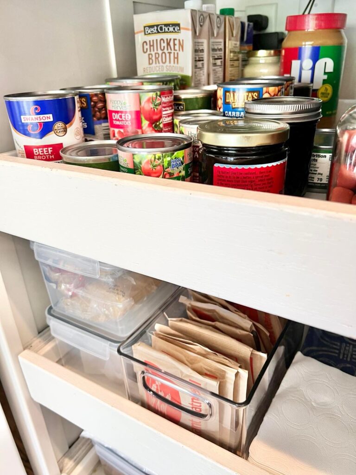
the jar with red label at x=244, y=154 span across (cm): 8
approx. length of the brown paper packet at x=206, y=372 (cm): 12
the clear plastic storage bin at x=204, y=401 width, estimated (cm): 16
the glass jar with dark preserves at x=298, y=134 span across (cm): 7
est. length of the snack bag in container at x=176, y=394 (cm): 13
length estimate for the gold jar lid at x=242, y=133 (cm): 8
